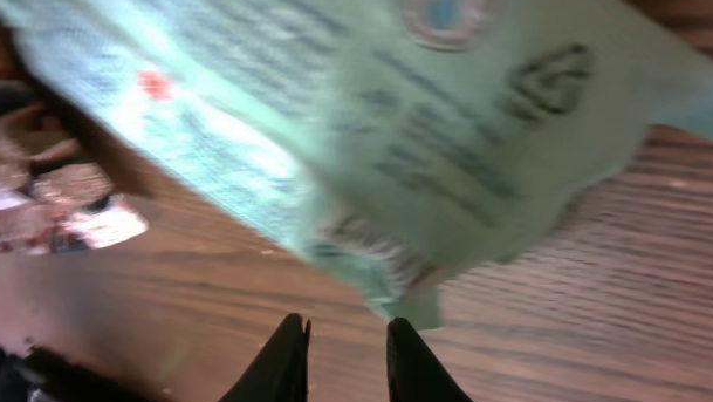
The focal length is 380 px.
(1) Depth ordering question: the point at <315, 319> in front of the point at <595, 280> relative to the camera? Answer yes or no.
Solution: No.
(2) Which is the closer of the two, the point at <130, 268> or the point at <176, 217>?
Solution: point at <176, 217>
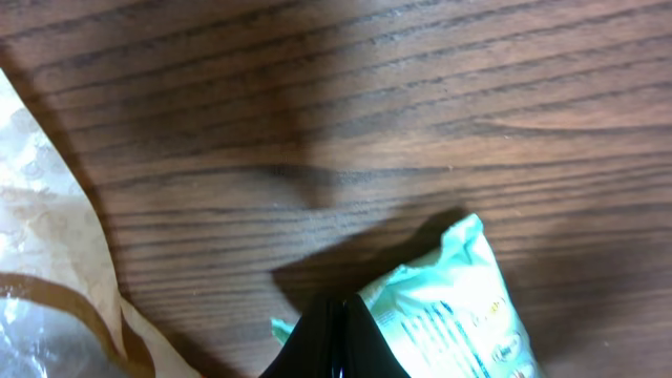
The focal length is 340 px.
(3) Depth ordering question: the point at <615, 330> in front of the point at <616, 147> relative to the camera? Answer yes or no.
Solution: No.
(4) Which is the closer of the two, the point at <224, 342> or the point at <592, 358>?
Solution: point at <224, 342>
